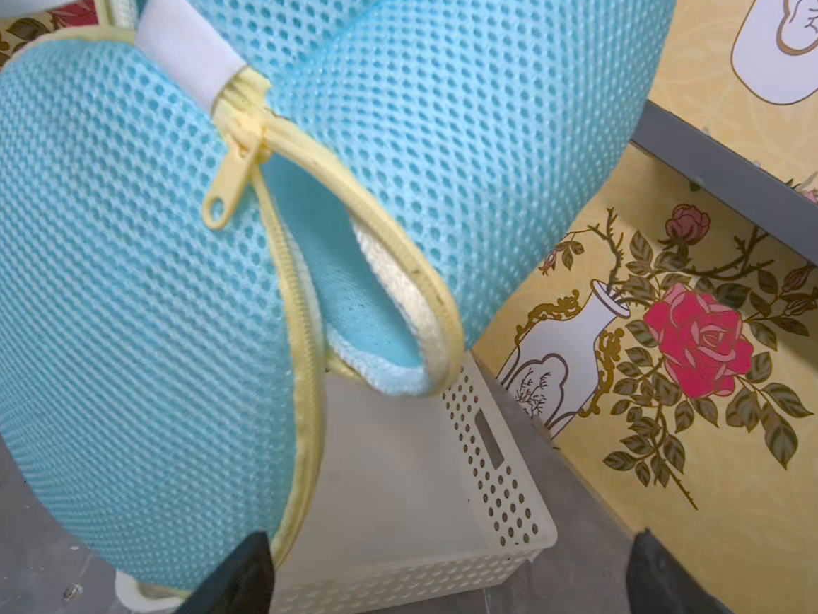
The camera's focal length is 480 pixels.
(1) Is the laundry bag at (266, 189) positioned less than 4 cm from the arm's fingertips?
Solution: no
(2) Is the white perforated basket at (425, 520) positioned less than 20 cm from the arm's fingertips?
Solution: no
